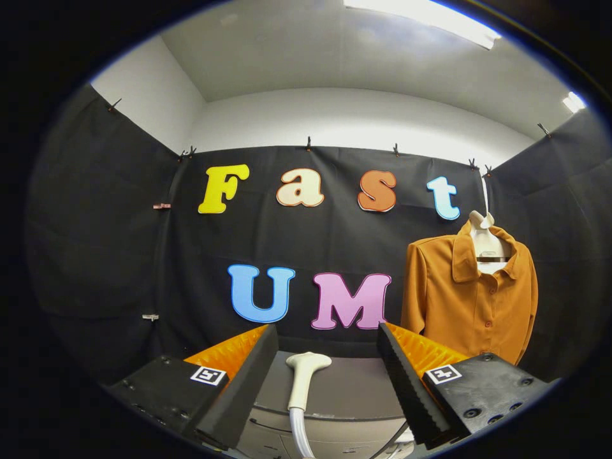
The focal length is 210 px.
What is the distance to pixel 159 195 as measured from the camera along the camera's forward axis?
1035mm

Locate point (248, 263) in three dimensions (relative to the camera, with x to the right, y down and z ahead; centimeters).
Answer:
(-28.4, 18.7, 97.9)

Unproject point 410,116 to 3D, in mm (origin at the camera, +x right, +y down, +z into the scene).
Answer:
(767, -1012, 1230)

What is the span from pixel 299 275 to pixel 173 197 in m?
0.956

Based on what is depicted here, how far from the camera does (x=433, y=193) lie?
38.17 inches

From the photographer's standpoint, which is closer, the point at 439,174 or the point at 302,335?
the point at 302,335

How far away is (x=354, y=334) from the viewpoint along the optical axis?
81.3 cm

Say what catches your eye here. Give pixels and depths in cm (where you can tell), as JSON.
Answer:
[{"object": "black wall", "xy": [108, 255]}, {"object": "brown shirt", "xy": [470, 296], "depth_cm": 33.5}, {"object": "grey table", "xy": [356, 389], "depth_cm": 32.4}, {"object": "steamer", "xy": [304, 376], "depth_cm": 34.5}, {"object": "bright light", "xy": [426, 16]}, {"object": "white hanger", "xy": [486, 242]}]

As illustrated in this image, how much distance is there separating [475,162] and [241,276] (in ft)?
5.563

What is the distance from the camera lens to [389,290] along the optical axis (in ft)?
2.794

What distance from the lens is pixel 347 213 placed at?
1.002 meters

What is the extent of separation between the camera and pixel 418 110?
1.254 meters

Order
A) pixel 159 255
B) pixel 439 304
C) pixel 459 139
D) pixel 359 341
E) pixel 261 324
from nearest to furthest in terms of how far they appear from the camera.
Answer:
pixel 439 304 → pixel 359 341 → pixel 261 324 → pixel 159 255 → pixel 459 139

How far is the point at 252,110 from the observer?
138.6 cm

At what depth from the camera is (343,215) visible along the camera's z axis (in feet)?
3.277

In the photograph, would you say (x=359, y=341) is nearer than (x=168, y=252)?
Yes

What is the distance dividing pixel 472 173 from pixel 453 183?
0.746ft

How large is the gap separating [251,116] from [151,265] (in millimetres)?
1358
